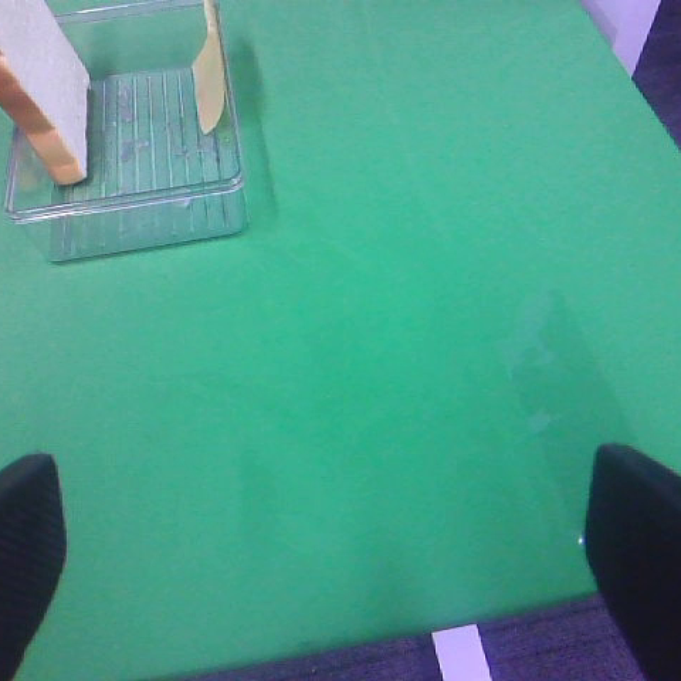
In the left-right direction, how far is the bread slice at (13, 43) from the fingers, in m? 0.163 m to the left
how far in front of the tool tip is the bread slice at (13, 43), along the approach
I need it in m. ~0.325 m
How much up-down offset separates the bread slice at (13, 43) from the TCP's approach line in the tool frame, in m? 0.072 m up
